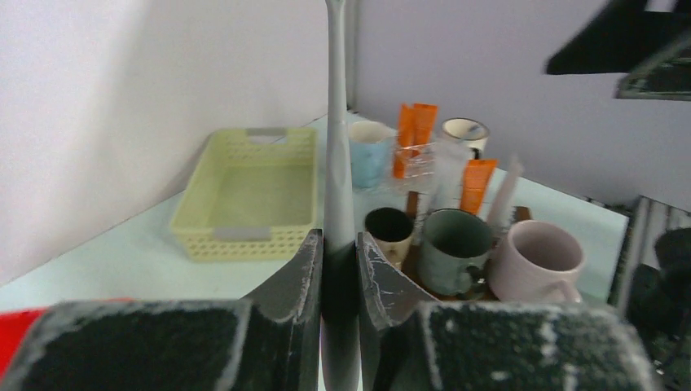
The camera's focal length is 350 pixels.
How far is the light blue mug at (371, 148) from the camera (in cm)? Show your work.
True size ≈ 12.5 cm
Edges: (371, 121), (371, 186)
Size in the image = 186 - 121 = 65 px
Distance = focal length × true size / size in the image = 350 × 12.5 / 65 = 67.3 cm
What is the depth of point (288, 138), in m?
0.724
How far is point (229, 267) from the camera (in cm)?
55.0
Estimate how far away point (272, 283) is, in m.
0.089
